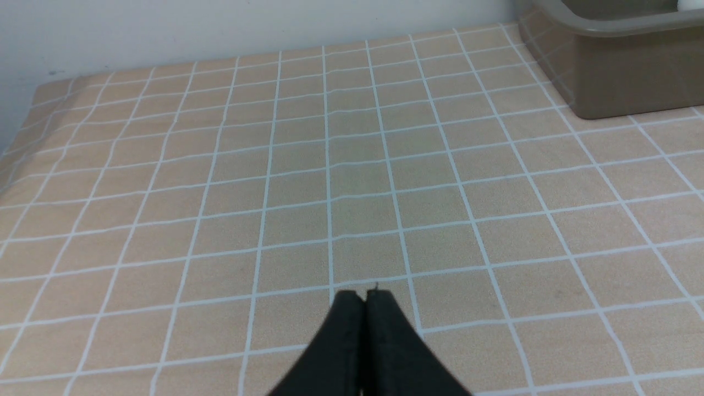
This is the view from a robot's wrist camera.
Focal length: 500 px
What's the range from the camera to the point seen at <308, 181>? Use millimetres.
Answer: 372 mm
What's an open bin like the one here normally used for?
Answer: Holding or sorting small items
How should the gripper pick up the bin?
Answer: Pinch it by the rim and lift slowly, keeping it level so nothing inside spills.
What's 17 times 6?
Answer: 17 times 6 is 102.
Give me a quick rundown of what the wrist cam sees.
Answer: The view is mostly a tan surface marked with a grid of pale lines, with a pale wall behind it. A brownish-grey open container sits at the top right, partly out of frame. Dark gripper fingertips show at the bottom edge.
the olive-green box seen at <616, 72> further from lens than the pale wall seen at <219, 28>
Answer: No
